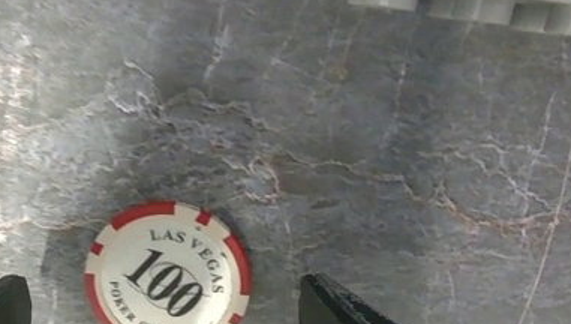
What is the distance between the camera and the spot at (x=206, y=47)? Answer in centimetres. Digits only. 14.3
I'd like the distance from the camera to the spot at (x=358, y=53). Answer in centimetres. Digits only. 14.5
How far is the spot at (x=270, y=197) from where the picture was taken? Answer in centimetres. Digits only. 15.1
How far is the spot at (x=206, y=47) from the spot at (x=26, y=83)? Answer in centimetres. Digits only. 4.2
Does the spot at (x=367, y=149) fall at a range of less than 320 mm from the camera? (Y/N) Y.
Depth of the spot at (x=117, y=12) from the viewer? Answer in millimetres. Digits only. 139
